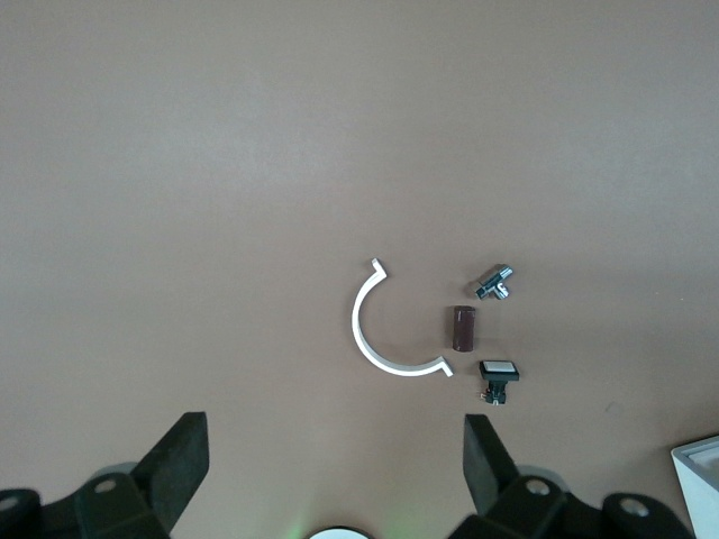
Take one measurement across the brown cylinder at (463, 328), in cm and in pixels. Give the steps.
Physical span ~ 6.6 cm
Endpoints: (463, 305), (463, 352)
Span in the image = 352 - 305 = 47 px
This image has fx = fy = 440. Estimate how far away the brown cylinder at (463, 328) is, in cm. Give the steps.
Depth = focal length * physical span / span in the image = 440 * 6.6 / 47 = 61.8 cm
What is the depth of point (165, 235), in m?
0.638
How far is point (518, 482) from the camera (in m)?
0.108
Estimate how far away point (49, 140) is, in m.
0.624
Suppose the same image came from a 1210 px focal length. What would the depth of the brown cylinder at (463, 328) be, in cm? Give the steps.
Depth = focal length * physical span / span in the image = 1210 * 6.6 / 47 = 169.9 cm
